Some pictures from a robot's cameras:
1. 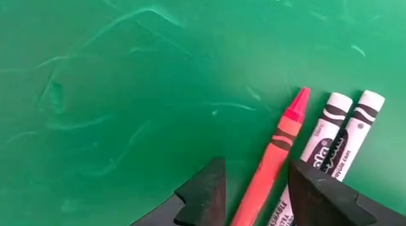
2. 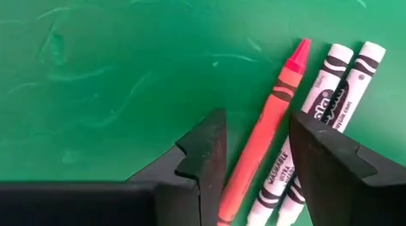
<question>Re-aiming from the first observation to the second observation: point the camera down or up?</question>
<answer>down</answer>
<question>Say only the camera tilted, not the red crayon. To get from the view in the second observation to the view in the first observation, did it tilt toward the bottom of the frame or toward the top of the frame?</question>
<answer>toward the top of the frame</answer>
